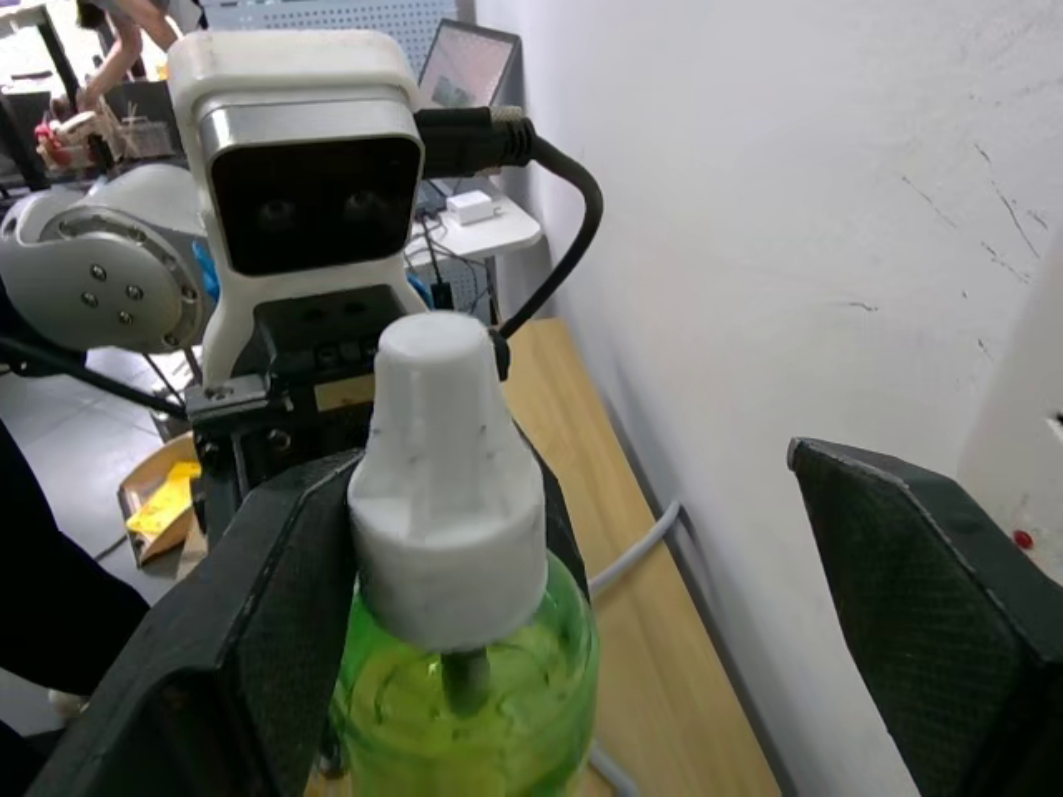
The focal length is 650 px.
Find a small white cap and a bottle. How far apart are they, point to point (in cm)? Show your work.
Small white cap: pixel (444, 493), depth ~ 8.0 cm
Bottle: pixel (467, 684), depth ~ 9.3 cm
Difference in the image plane ~ 2.9 cm
Depth difference = 9.3 - 8.0 = 1.3 cm
Distance = sqrt(difference in the image plane**2 + depth difference**2) = sqrt(2.9**2 + 1.3**2) = 3.2 cm
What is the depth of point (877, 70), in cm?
20.7
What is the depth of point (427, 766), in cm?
9.4
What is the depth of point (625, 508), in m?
0.428
